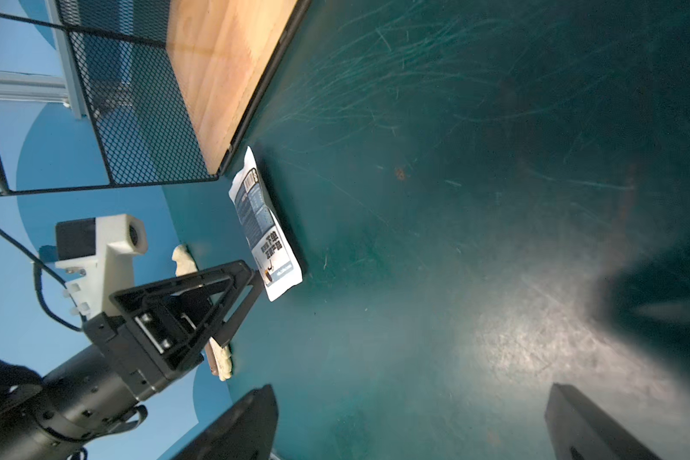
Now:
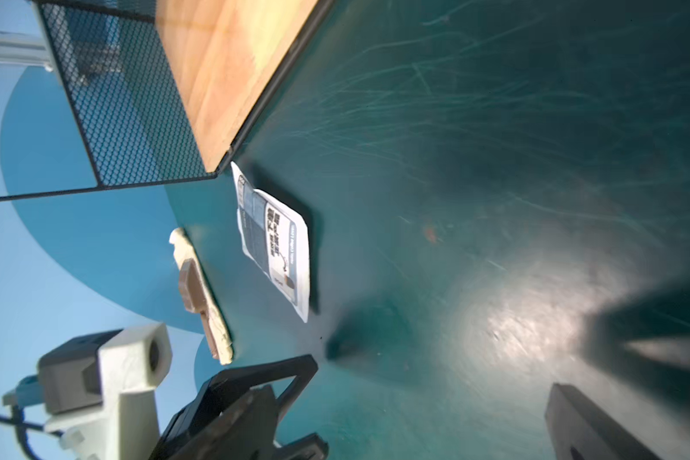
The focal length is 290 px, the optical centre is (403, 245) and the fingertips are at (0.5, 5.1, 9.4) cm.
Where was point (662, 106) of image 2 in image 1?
[548, 13]
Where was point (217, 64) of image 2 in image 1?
[219, 67]
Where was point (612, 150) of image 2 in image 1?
[521, 57]
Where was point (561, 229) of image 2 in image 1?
[496, 134]
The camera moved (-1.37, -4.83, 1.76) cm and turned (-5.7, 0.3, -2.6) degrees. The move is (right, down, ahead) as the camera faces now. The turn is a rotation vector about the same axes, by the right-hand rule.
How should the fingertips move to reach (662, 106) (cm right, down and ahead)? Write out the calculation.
Match in image 1: (548, 13)
Lens distortion: small, but non-square pixels can throw off triangulation
Estimated depth ≈ 7.5 cm
Right of the camera ≈ 6.7 cm
Down from the camera ≈ -3.4 cm
Offset = (right, down, depth) - fingertips = (6.7, -3.4, 7.5) - (0.5, 5.1, 9.4) = (6.2, -8.5, -1.9) cm
Would closing now pinch that exact spot? no
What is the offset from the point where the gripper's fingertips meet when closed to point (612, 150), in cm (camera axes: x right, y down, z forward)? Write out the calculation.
Match in image 1: (521, 57)
Lens distortion: small, but non-square pixels can throw off triangulation
Estimated depth ≈ 8.5 cm
Right of the camera ≈ 6.1 cm
Down from the camera ≈ -2.6 cm
Offset = (right, down, depth) - fingertips = (6.1, -2.6, 8.5) - (0.5, 5.1, 9.4) = (5.6, -7.7, -0.9) cm
Would closing now pinch that exact spot? no
